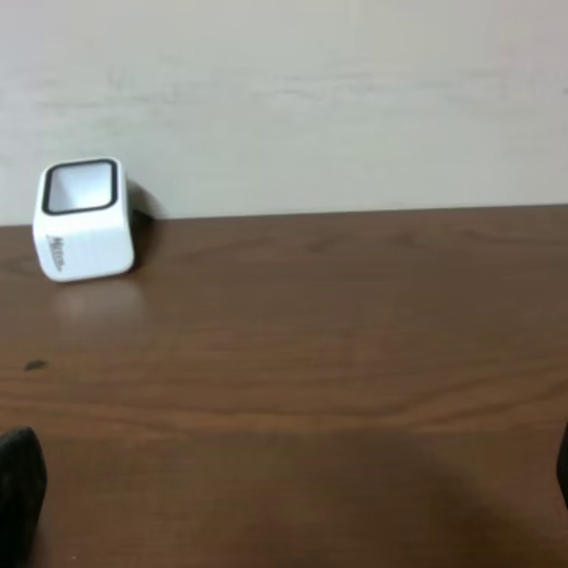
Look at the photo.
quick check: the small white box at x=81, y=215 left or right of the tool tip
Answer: left
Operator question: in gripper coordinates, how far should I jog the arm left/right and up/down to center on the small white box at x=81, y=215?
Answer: left by 19.7 cm and down by 6.8 cm
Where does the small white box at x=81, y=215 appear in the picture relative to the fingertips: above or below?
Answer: above
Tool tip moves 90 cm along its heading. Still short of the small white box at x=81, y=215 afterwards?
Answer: no
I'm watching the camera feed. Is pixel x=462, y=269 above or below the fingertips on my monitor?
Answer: above
